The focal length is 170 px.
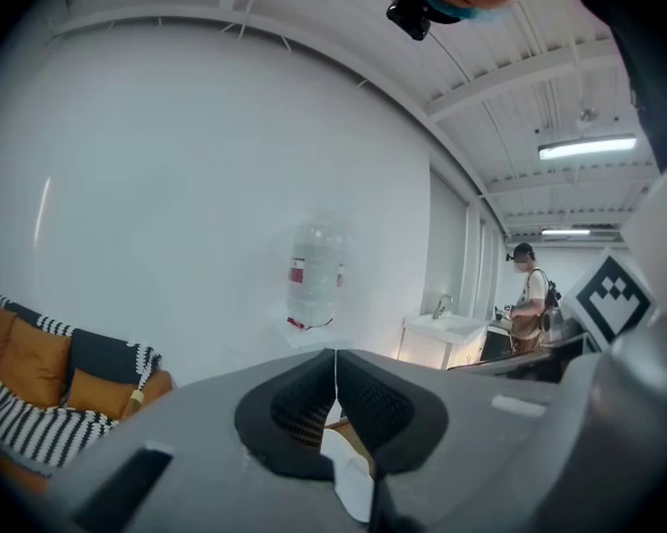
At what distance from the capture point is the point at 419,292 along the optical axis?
149.4 centimetres

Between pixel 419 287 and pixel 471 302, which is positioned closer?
pixel 419 287

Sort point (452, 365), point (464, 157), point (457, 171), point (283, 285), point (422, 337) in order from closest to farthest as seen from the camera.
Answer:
point (283, 285) → point (452, 365) → point (422, 337) → point (464, 157) → point (457, 171)

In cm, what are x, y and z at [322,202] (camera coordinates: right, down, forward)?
(-6.4, -37.4, 97.8)

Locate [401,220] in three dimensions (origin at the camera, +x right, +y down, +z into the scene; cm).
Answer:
(54.5, -36.9, 132.7)

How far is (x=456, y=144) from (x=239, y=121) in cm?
258.5

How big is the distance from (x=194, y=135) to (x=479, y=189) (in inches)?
151.93

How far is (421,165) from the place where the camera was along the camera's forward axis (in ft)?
5.034

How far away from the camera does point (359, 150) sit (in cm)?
110.4

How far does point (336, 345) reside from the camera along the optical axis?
2.313 feet

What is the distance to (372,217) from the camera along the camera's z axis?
1.166 metres

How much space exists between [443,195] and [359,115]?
5.586 feet

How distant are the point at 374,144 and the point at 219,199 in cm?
116.4

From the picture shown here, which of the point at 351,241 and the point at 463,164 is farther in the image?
the point at 463,164

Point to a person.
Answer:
(530, 301)

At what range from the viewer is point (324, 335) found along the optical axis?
2.404 ft

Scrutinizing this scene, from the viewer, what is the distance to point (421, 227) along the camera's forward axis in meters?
1.494

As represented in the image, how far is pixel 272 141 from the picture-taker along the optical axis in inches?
32.14
